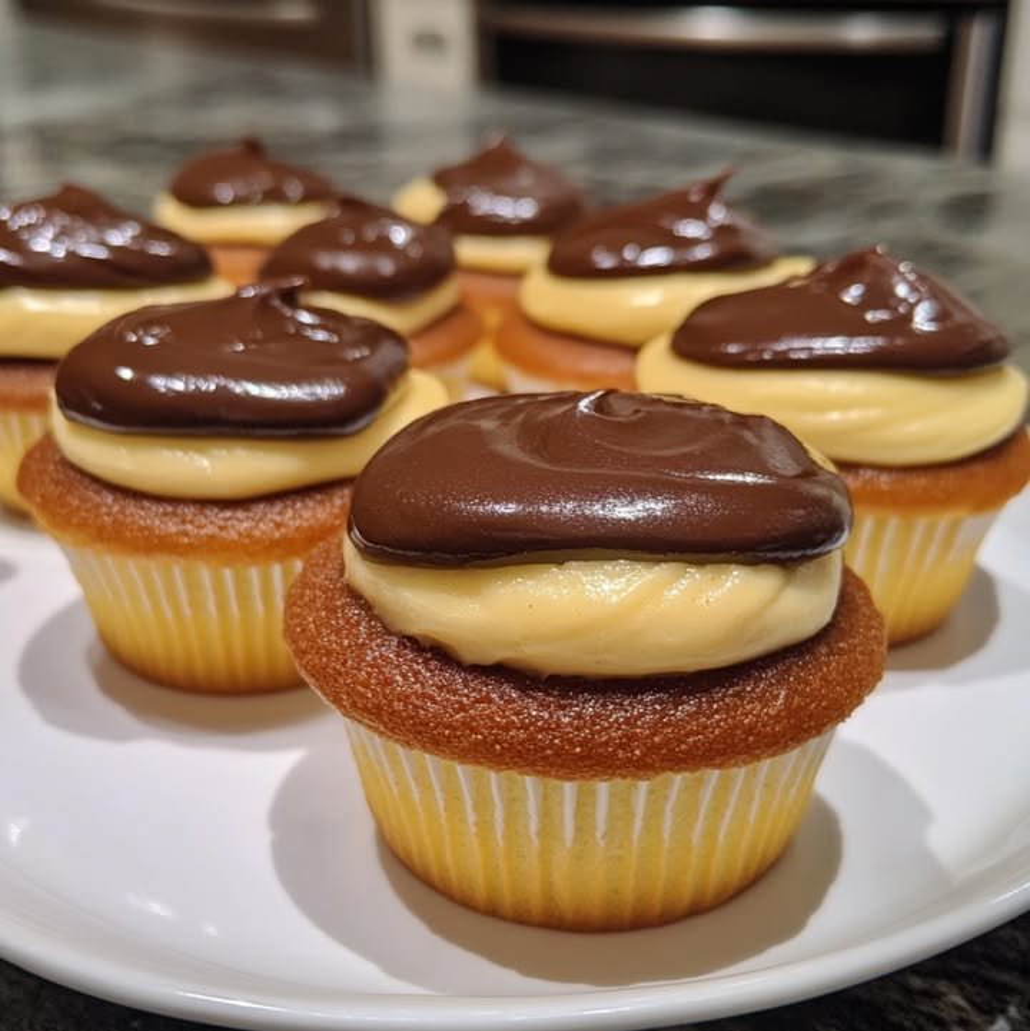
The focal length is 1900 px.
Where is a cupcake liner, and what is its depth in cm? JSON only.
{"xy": [584, 832], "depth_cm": 23.8}
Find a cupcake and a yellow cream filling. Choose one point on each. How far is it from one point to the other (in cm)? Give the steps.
Cupcake: at (590, 649), depth ≈ 22.5 cm
Yellow cream filling: at (601, 609), depth ≈ 22.2 cm
Difference in the image plane ≈ 0.5 cm
Depth difference = 22.5 - 22.2 = 0.3 cm
Straight-line distance = √(difference in the image plane² + depth difference²) = √(0.5² + 0.3²) = 0.6 cm
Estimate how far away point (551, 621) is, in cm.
22.3
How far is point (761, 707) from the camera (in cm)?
22.9
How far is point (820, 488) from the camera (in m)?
0.23
